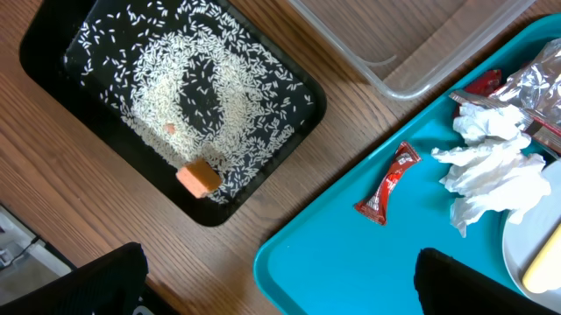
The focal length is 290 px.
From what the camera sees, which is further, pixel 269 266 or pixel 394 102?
pixel 269 266

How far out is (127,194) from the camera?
0.345 m

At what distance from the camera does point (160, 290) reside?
1.222 feet

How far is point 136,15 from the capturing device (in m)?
0.293

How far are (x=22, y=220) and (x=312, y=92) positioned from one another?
0.411 meters

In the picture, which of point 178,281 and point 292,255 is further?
point 178,281

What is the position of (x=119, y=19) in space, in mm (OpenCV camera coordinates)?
(-170, -146, 297)

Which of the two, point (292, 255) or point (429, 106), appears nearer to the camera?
point (429, 106)

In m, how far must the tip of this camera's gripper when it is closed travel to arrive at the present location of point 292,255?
0.251

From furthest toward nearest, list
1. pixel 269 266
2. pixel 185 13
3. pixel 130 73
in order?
pixel 269 266, pixel 130 73, pixel 185 13

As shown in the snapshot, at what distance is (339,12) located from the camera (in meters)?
0.272

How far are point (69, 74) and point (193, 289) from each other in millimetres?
295

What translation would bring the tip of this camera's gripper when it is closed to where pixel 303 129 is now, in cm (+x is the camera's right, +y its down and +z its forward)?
(2.4, -6.4, 20.4)

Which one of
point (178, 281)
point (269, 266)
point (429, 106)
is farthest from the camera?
point (178, 281)

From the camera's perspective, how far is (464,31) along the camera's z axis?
26.2 cm

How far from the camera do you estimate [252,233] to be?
33.6 centimetres

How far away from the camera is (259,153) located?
0.310 m

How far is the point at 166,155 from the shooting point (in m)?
0.323

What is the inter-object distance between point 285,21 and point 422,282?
0.260m

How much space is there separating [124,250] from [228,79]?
239mm

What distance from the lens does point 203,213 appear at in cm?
31.4

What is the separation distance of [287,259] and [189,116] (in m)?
0.198

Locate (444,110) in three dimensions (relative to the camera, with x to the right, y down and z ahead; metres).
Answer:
(0.159, -0.046, 0.275)

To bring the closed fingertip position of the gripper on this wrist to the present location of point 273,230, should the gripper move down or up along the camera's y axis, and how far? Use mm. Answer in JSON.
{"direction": "down", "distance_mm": 51}

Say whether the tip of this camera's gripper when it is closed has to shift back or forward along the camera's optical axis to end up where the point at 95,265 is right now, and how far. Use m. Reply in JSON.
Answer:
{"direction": "back", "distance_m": 0.022}

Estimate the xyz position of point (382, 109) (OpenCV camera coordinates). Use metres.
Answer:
(0.102, -0.049, 0.287)

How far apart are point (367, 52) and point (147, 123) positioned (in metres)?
0.246
